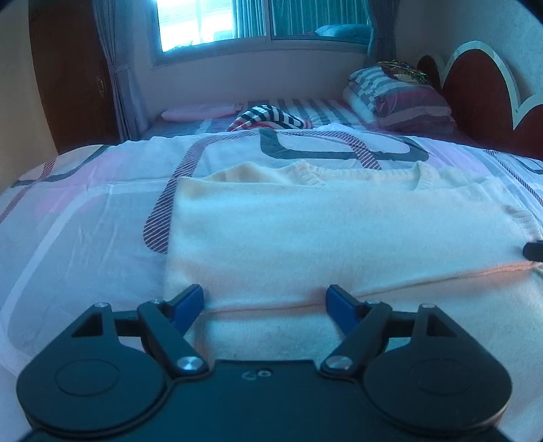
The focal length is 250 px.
depth reading for the point at column 310, row 61 ... 1498 millimetres
the point at column 395, row 85 z distance from camera ... 1050 millimetres
the point at column 281, row 81 range from camera ... 1591 millimetres
estimated 3D distance, the point at column 345, row 308 to the point at column 281, row 81 ... 1850 millimetres
